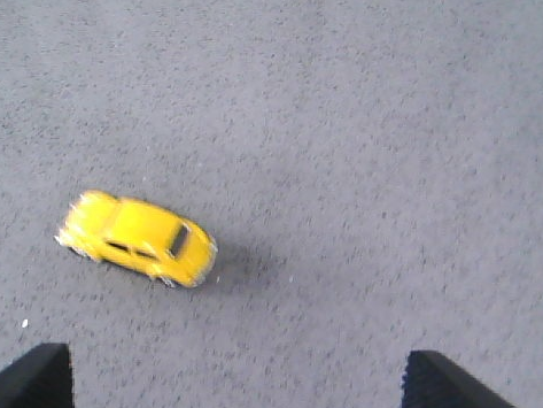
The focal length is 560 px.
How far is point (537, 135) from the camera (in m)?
0.477
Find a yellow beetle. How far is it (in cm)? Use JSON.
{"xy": [130, 232], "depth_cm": 33.6}
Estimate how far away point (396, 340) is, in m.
0.393
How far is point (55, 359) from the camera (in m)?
0.105
